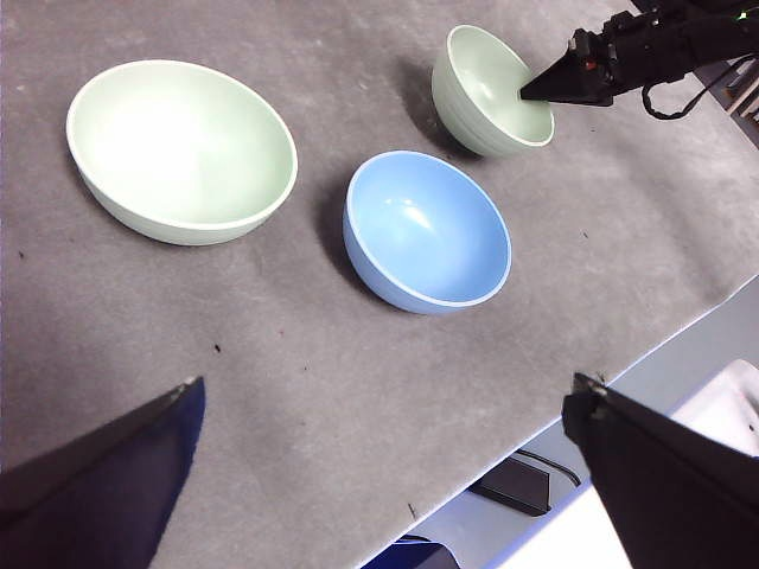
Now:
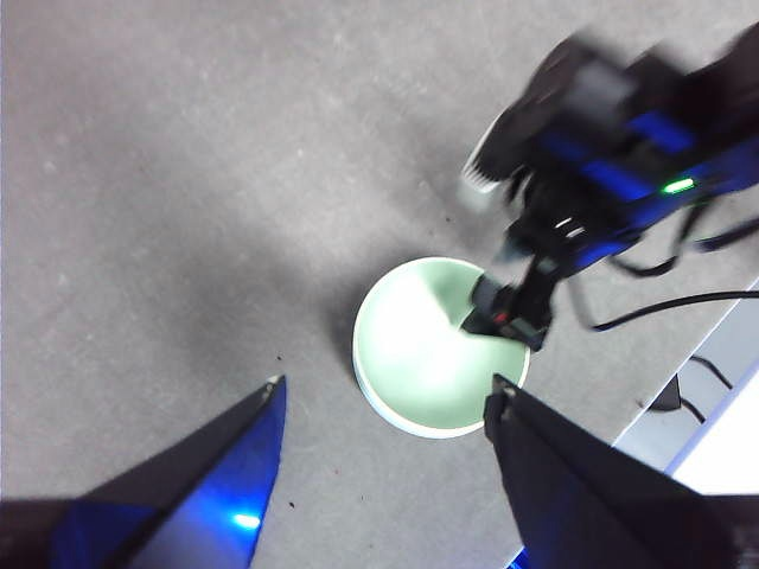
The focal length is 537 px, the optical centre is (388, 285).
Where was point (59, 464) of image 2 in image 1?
out of view
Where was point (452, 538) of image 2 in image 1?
[399, 445]
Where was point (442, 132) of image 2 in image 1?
hidden
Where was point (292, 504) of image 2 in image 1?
[218, 347]
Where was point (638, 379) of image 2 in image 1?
[603, 356]
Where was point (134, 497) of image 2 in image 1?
on the gripper
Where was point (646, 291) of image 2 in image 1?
[616, 285]
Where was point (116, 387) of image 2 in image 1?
[35, 148]
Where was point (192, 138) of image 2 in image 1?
out of view
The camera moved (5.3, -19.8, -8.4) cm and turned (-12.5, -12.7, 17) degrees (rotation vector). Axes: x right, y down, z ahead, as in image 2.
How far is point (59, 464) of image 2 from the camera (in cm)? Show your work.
Match in image 1: out of view, so can't triangulate
Depth by eye ≈ 44.0 cm
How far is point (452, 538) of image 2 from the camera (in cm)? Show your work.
Match in image 1: (399, 445)
Lens distortion: small
Without the rotation = (399, 445) rotated by (12.5, 12.7, -17) degrees = (546, 300)
Disparity in y = 300 - 538 = -238 px
Pixels from centre = 300 - 285 = 15 px
Depth = (focal length · move down - pixels from centre · move ahead) / disparity = (537 · (-19.8) - 15 · (-8.4)) / (-238) = (-10632.6 - (-126)) / (-238) = -10506.6 / (-238) = 44.1 cm
